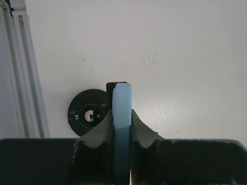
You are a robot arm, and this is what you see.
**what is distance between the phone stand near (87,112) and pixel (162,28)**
About 29.0 centimeters

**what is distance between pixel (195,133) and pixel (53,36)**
About 41.8 centimeters

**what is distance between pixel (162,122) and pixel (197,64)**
About 18.8 centimeters

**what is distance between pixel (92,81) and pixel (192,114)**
About 26.7 centimeters

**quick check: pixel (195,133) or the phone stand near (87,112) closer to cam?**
The phone stand near (87,112)

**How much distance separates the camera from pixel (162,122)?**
About 37.1 centimeters

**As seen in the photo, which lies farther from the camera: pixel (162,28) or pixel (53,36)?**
Pixel (162,28)

